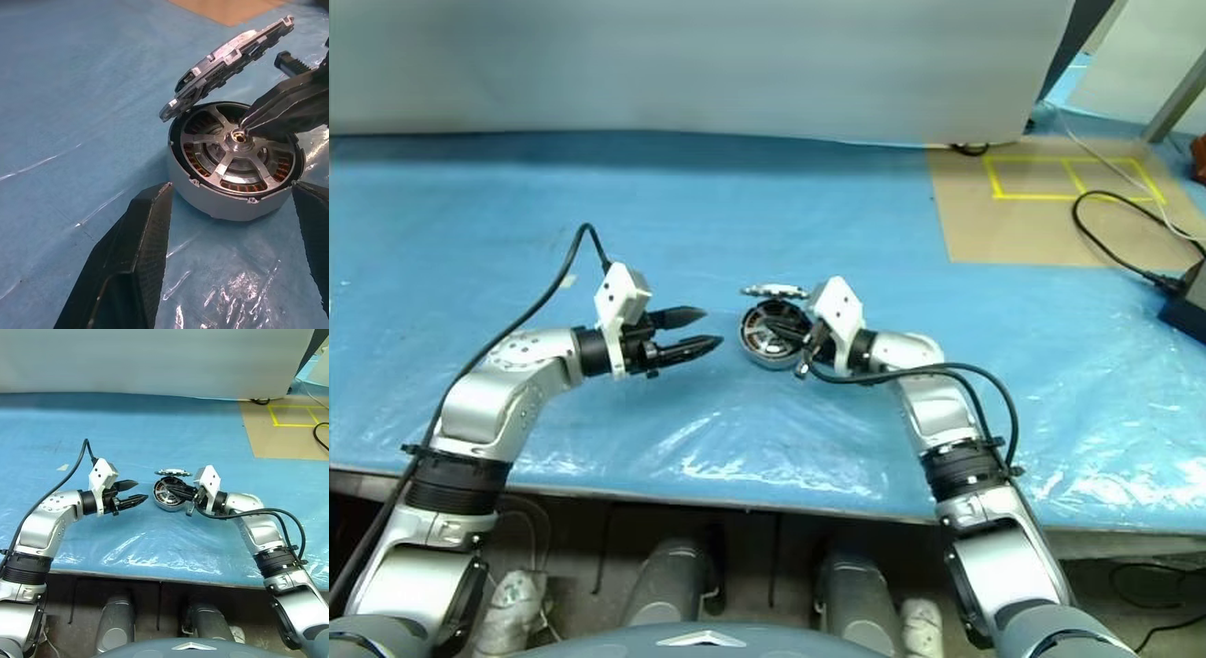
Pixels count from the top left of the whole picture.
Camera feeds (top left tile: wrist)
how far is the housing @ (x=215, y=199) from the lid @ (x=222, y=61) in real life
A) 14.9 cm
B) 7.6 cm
B
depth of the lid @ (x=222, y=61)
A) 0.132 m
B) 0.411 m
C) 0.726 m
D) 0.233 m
A
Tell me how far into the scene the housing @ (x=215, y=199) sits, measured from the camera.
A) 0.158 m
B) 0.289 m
A
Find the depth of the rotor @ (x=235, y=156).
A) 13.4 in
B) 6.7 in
B
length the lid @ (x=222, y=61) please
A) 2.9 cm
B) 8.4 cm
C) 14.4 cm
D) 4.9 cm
B
